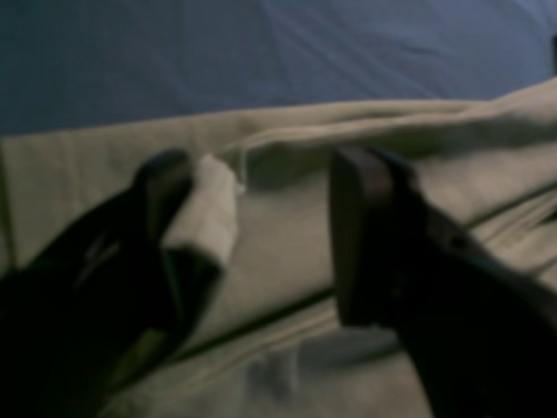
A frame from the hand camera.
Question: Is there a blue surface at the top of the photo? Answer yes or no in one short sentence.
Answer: Yes, there is a blue surface at the top.

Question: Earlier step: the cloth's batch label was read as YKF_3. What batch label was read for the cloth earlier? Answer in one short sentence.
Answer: The cloth's batch label was YKF_3.

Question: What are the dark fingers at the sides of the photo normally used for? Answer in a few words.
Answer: Gripping and holding objects

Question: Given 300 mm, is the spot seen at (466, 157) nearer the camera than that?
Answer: yes

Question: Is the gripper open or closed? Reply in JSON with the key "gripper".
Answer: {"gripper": "open"}

